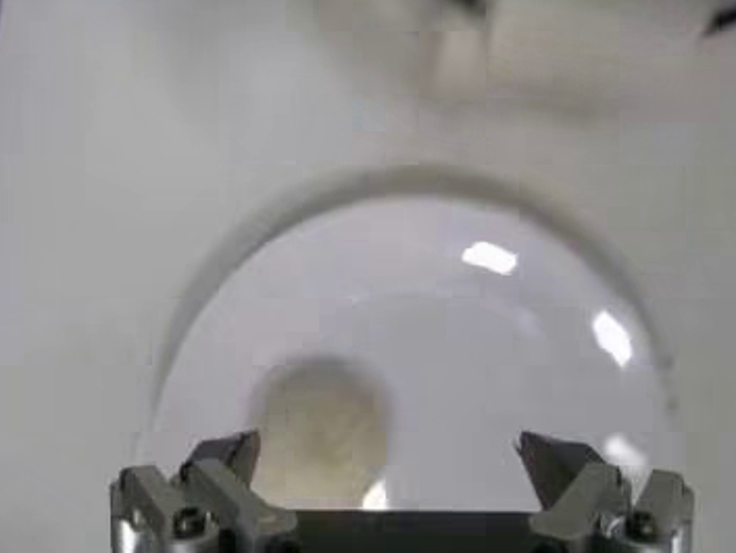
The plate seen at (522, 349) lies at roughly 0.410 m from the camera.
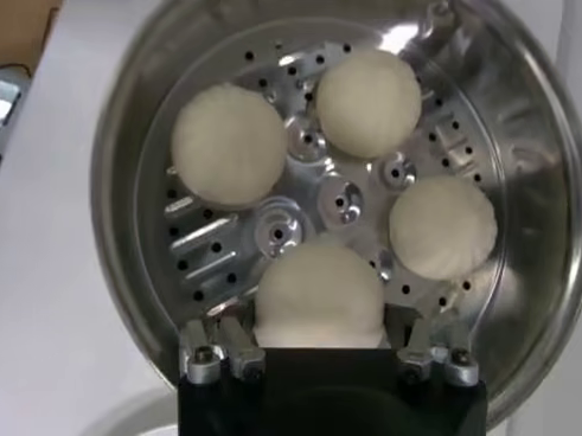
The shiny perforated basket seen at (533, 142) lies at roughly 0.253 m from the camera.
